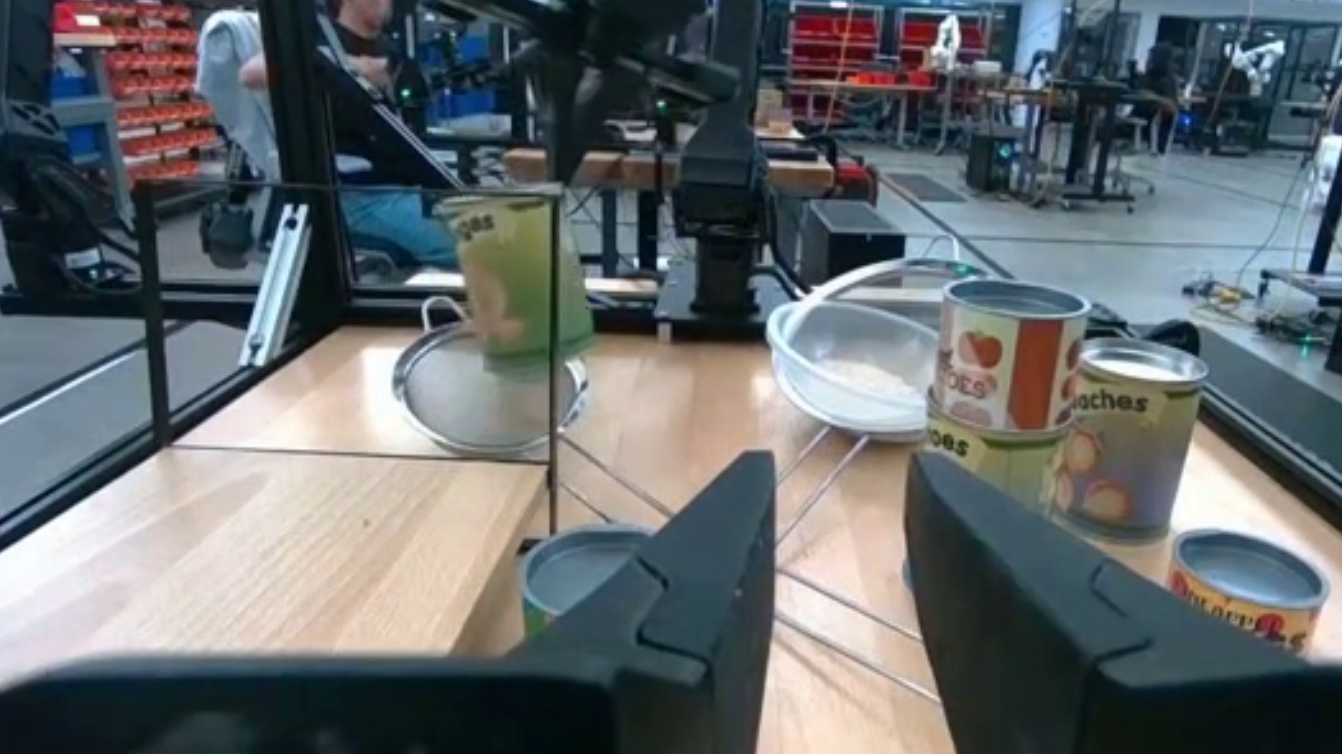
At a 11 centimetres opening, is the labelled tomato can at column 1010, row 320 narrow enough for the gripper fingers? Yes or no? Yes.
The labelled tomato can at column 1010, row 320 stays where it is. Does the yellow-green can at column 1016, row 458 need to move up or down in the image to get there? Up.
